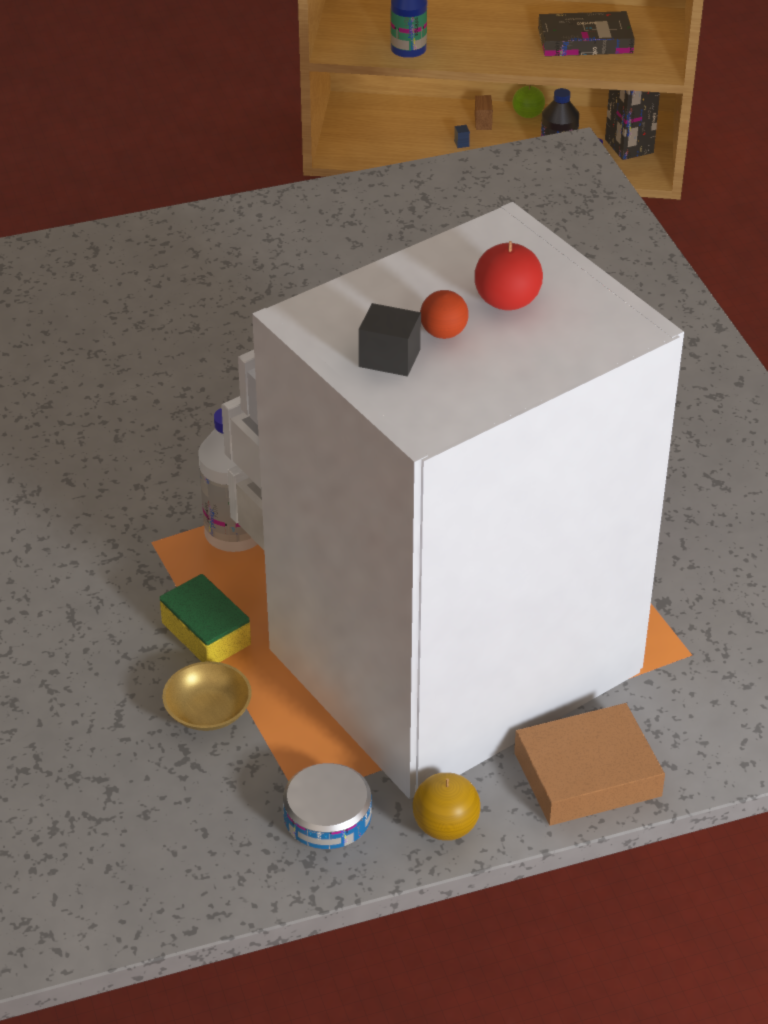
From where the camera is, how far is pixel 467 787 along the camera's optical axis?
2.037 metres

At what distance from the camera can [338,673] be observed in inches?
83.27

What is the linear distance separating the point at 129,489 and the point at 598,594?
2.006 feet

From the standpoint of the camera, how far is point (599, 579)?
6.782 feet

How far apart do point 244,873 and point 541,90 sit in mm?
2405

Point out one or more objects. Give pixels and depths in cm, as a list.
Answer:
- box (588, 763): 208.4 cm
- ball (444, 314): 188.2 cm

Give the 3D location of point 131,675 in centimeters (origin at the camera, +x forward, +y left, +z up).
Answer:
(221.5, 26.1, -16.9)

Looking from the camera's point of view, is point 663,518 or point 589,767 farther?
point 663,518

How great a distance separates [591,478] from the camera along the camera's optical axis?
1.959 metres

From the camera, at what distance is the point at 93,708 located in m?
2.182

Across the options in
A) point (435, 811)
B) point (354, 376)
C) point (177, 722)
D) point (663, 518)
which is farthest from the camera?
point (663, 518)

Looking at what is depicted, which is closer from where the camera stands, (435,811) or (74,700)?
(435,811)

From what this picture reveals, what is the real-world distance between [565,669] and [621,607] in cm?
8.3

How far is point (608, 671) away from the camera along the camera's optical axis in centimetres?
217.9

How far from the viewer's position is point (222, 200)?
111.60 inches

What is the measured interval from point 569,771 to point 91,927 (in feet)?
1.573

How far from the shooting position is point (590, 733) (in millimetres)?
2112

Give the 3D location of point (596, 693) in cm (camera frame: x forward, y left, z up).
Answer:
(219.0, -21.7, -18.6)
